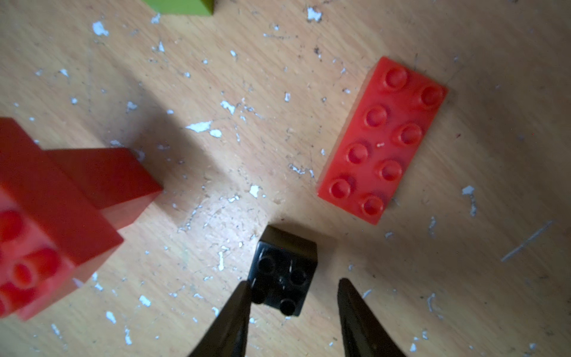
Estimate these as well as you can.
How far off is the small black square brick at (285, 272) from whoever took this picture (cm)? Reply in plain English.
Looking through the camera, the small black square brick at (285, 272) is about 9.6 cm away.

how do i move the hand so it points straight at the small black square brick at (285, 272), left/right and up/down
Use cm. Reply in plain English.
The planar move that aligns the end effector with the small black square brick at (285, 272) is 0.3 cm left and 0.7 cm up.

